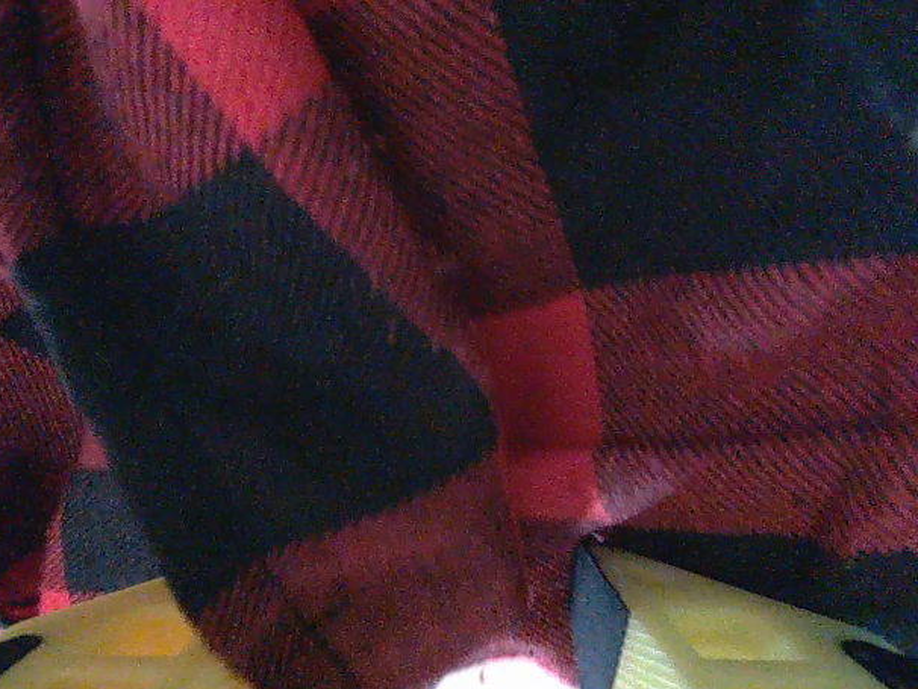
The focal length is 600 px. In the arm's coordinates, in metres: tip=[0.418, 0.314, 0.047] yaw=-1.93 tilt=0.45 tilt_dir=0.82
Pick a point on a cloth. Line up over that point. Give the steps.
Cloth: at (353, 303)
Spot straight below the gripper: (438, 576)
Offset right in the image ≈ -0.007 m
Offset up in the image ≈ 0.045 m
Image right, in the arm's axes = (cos(yaw), sin(yaw)) = (cos(-1.93), sin(-1.93)) = (-0.352, -0.936)
Image up, in the arm's axes = (-sin(yaw), cos(yaw)) = (0.936, -0.352)
Move = offset right × image right + offset up × image up = -0.007 × (-0.352, -0.936) + 0.045 × (0.936, -0.352) = (0.045, -0.009) m
Goal = tip + move = (0.418, 0.314) + (0.045, -0.009) = (0.463, 0.305) m
Length of the move = √(0.045² + (-0.009)²) = 0.046 m
Lined up before moving (within 0.02 m)? 0.046 ≥ 0.02, so no
